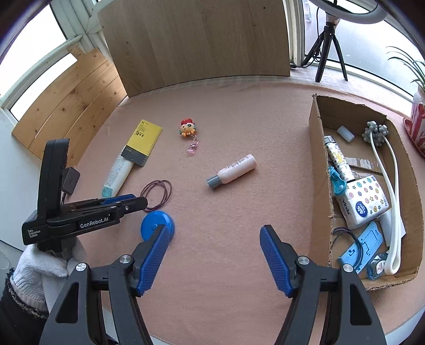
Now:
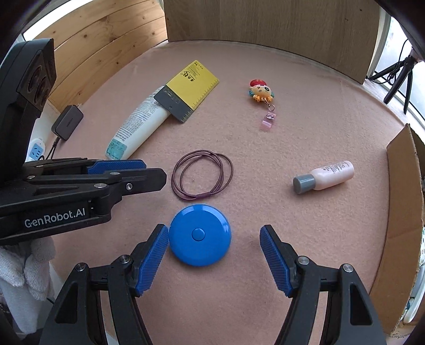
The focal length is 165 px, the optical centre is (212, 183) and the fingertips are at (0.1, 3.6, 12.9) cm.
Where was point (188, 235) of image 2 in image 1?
[150, 230]
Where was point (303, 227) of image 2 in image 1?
[220, 210]
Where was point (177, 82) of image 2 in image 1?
[133, 140]
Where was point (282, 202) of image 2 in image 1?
[203, 198]
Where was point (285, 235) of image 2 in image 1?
[207, 218]
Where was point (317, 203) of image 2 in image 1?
[229, 192]
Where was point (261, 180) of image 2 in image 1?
[189, 188]
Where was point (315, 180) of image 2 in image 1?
[219, 177]
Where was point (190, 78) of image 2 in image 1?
[141, 135]
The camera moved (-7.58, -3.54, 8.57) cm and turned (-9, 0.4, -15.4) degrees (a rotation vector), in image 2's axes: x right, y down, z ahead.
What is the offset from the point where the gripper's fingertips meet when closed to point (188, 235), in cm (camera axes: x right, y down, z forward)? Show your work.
In image 1: (150, 230)
Lens distortion: small
Corrected for the turn = (150, 230) rotated by (9, -0.4, 15.4) degrees = (144, 186)
Parallax in y = 186 - 235 = -49 px
Pixels from centre = 186 - 183 = 3 px
Depth = (focal length * move down - pixels from centre * move ahead) / parallax = (165 * (-3.54) - 3 * 8.57) / (-49) = (-584.1 - 25.71) / (-49) = -609.81 / (-49) = 12.4 cm
Right of the camera: about -1.9 cm
Down from the camera: about 4.1 cm
Offset = (right, down, depth) - fingertips = (-1.9, 4.1, 12.4) - (0.1, 3.6, 12.9) = (-2.0, 0.5, -0.5) cm
Is that point where the fingertips would close? maybe
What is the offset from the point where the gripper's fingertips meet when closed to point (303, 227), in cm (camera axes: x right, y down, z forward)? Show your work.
In image 1: (220, 210)
Lens distortion: too large to triangulate
Depth: about 12.3 cm
Right of the camera: about 7.8 cm
Down from the camera: about 3.8 cm
Offset = (right, down, depth) - fingertips = (7.8, 3.8, 12.3) - (0.1, 3.6, 12.9) = (7.7, 0.2, -0.6) cm
Is that point where the fingertips would close? no
